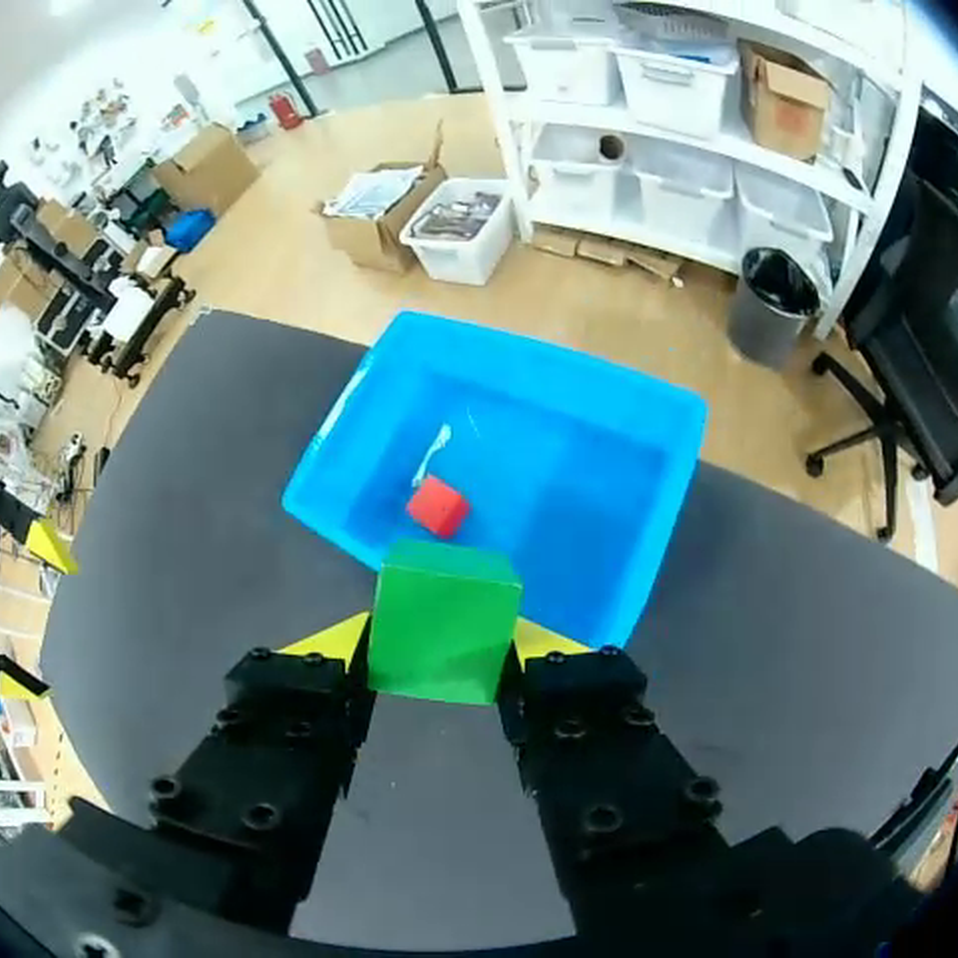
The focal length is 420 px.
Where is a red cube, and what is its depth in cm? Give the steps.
Location: (434, 509)
Opposite edges: (416, 491), (462, 525)
Apparent size = sqrt((462 - 416)^2 + (525 - 491)^2) = 57 px
Actual size ≈ 3.8 cm
Distance = focal length * actual size / apparent size = 420 * 3.8 / 57 = 28.0 cm
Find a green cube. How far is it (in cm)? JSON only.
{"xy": [448, 595], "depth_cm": 9.5}
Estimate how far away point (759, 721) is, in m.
0.186
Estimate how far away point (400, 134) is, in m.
2.002
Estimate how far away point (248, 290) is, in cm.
173.4
